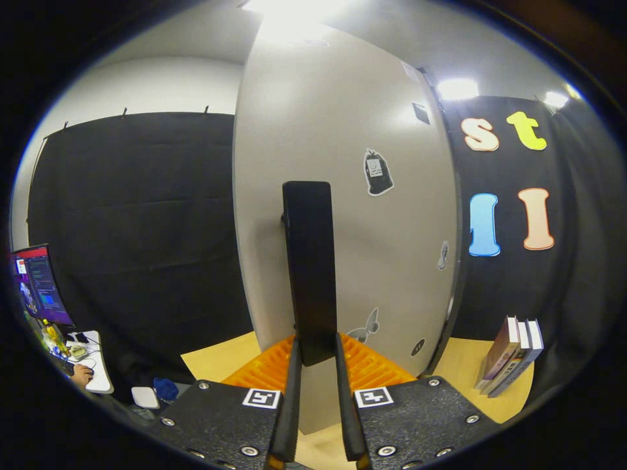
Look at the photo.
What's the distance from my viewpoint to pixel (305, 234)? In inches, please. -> 5 inches
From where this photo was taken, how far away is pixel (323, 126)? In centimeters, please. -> 16 centimeters
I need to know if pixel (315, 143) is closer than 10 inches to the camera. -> yep
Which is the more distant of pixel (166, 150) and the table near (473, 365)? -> pixel (166, 150)
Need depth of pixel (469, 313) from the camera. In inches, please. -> 30 inches
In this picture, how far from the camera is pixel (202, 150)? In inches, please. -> 41 inches
